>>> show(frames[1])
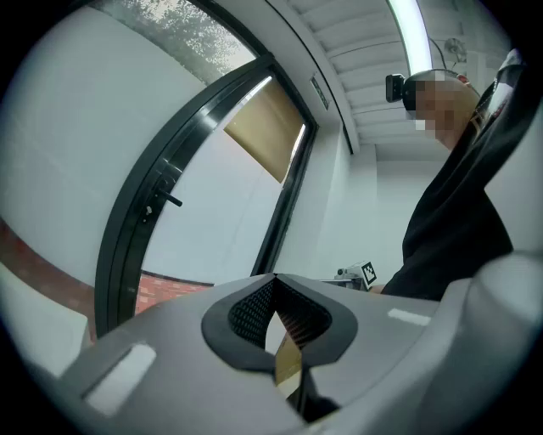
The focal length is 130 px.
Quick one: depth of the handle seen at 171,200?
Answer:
around 0.465 meters
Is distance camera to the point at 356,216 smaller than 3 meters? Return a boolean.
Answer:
true
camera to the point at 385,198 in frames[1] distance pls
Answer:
around 1.109 meters
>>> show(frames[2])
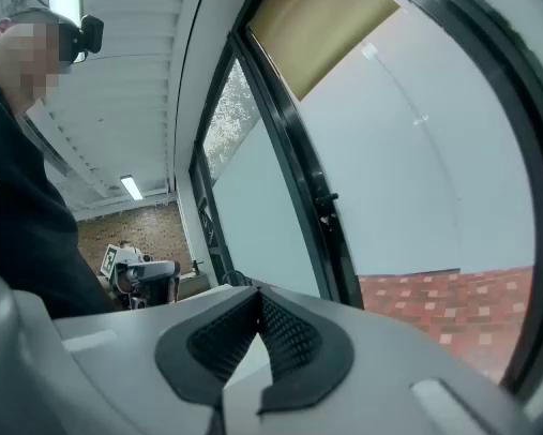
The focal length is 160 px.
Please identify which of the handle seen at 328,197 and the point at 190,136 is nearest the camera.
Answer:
the handle seen at 328,197
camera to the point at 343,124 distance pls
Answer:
around 0.536 meters
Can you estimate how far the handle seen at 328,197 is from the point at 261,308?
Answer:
around 0.619 meters
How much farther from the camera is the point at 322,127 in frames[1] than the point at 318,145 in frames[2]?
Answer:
0.539 meters
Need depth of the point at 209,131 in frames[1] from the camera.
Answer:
around 0.554 meters
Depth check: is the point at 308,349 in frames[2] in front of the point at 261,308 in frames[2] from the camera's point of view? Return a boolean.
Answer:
true
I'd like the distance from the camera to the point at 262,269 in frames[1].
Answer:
around 0.881 meters
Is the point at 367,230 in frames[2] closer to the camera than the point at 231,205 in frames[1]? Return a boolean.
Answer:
true
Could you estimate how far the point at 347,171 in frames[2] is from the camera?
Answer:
around 0.581 meters
